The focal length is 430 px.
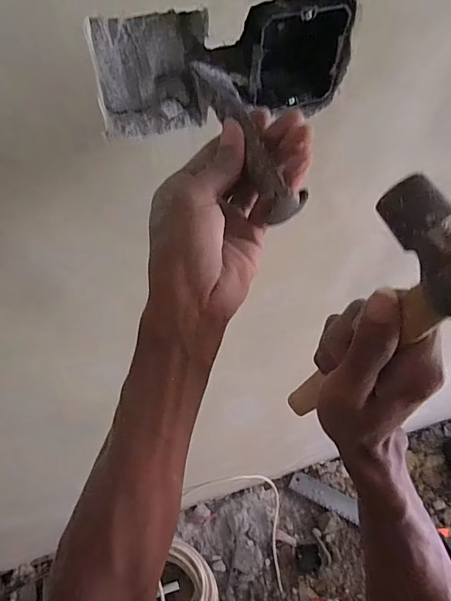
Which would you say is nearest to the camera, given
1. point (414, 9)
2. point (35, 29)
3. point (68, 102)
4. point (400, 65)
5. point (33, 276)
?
point (35, 29)

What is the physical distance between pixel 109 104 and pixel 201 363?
0.655 ft

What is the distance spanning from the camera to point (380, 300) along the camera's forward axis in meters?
0.23

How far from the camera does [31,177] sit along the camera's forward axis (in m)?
0.32

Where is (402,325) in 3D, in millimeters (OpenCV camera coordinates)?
(95, 14, 237)

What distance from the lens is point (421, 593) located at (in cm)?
30.7

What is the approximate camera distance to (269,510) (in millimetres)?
1325

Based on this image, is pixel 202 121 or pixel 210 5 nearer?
pixel 210 5

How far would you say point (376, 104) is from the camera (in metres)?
0.37

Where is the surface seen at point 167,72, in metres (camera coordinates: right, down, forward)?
(-0.043, -0.164, 0.322)

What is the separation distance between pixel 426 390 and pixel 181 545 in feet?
3.81

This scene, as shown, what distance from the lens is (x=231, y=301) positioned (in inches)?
10.43

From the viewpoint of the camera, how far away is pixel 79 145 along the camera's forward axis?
0.31 m

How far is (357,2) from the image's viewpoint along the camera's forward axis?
30.5cm

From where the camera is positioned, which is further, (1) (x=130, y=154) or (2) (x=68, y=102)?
(1) (x=130, y=154)

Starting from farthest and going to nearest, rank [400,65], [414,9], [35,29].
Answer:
[400,65], [414,9], [35,29]

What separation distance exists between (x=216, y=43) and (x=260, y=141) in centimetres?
8.1

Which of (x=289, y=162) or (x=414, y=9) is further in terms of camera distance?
(x=414, y=9)

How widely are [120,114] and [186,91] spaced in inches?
2.02

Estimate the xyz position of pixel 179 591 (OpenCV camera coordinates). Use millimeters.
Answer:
(-129, 809, 1135)

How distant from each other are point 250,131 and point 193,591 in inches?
49.52

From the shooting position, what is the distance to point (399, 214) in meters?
0.20
